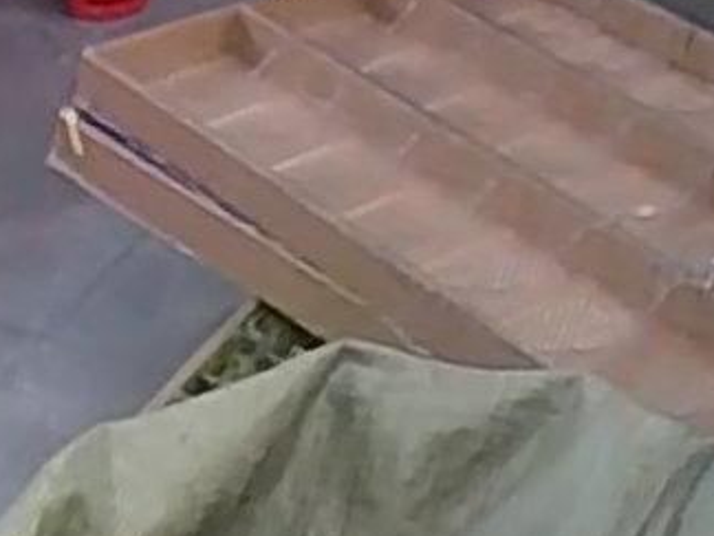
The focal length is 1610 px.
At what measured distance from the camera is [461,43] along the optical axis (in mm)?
1345

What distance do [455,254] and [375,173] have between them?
0.13m

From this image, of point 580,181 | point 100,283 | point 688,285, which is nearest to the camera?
point 688,285

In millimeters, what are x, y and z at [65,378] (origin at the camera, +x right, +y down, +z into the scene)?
(-270, 102, 1518)

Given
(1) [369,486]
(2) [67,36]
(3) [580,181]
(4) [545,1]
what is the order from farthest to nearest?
(2) [67,36], (4) [545,1], (3) [580,181], (1) [369,486]

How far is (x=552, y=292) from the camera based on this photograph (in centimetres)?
108.4

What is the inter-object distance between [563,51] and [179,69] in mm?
318

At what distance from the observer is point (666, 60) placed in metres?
1.33

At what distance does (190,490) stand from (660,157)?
63.0 cm

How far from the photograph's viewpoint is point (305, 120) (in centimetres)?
127.0

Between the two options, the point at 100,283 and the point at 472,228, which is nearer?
the point at 472,228

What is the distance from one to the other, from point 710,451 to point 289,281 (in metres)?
0.47

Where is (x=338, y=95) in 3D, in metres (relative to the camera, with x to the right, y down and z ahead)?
(-0.014, -0.134, 1.259)

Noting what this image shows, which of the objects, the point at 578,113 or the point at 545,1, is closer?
the point at 578,113

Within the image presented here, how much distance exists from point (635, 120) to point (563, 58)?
0.12 m

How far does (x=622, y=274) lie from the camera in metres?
1.11

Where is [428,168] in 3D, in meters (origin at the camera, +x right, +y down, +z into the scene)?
(0.054, -0.074, 1.208)

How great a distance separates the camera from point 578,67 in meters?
1.31

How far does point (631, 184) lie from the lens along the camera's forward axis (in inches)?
47.12

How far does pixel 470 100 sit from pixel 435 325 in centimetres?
29.4

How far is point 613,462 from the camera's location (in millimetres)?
732

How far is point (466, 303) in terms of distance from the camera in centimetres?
105.5

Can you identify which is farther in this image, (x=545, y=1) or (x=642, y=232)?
(x=545, y=1)
